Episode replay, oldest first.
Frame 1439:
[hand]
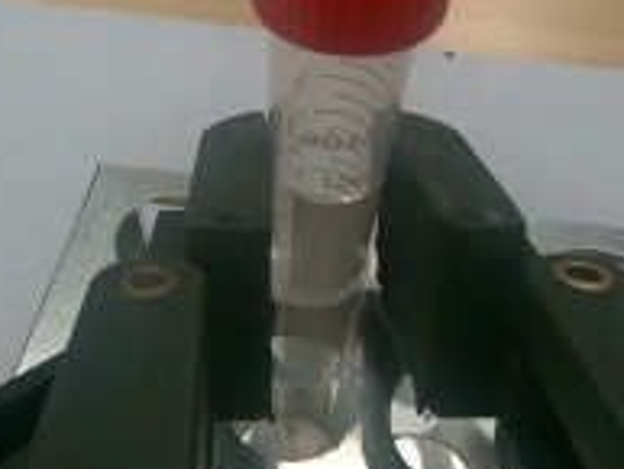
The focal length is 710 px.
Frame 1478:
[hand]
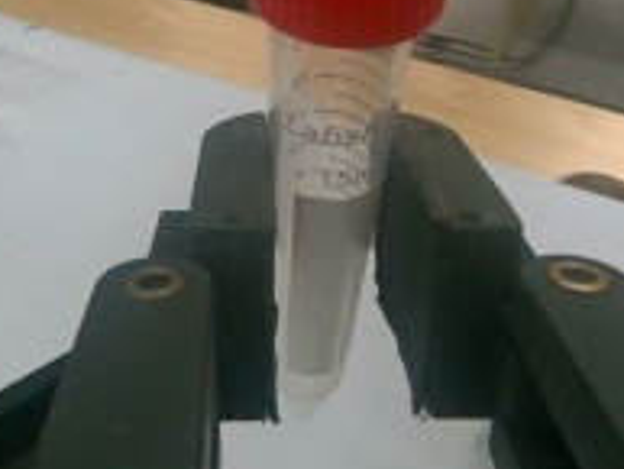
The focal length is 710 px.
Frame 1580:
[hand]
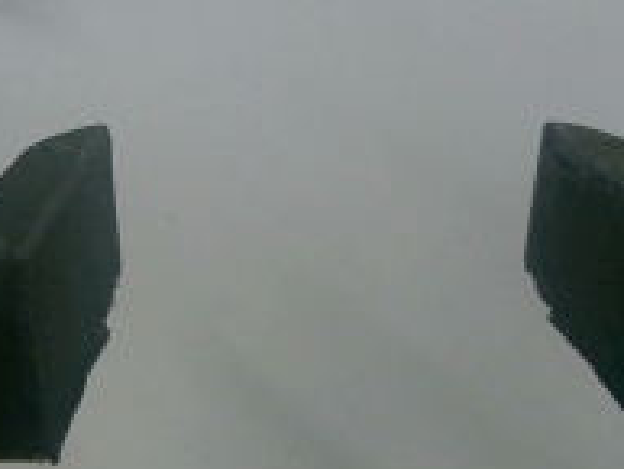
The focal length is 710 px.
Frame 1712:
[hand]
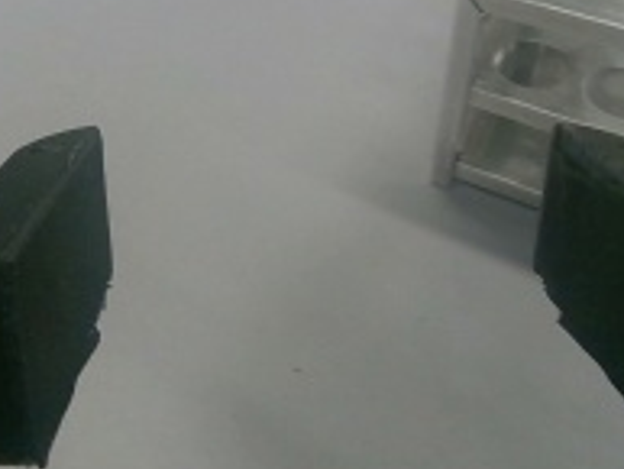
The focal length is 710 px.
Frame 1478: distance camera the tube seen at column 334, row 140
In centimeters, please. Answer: Somewhere near 7.7 cm.
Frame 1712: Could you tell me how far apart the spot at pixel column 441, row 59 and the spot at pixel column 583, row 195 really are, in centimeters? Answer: roughly 16.8 cm
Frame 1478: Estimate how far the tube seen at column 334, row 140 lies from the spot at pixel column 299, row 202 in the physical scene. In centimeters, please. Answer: roughly 1.2 cm
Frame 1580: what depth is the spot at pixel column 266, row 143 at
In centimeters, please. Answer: Close to 22.6 cm.
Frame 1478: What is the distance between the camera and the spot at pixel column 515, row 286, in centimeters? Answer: Roughly 7.6 cm from the viewpoint.
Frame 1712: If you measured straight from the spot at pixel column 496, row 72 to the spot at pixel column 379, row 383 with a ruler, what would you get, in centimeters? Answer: 8.3 cm
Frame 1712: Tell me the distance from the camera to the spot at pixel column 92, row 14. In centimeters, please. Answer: About 26.9 cm.
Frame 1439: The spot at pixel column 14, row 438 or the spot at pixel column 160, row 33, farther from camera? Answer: It's the spot at pixel column 160, row 33.
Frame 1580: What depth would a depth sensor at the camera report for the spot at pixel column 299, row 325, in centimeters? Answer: It's 19.2 cm away.
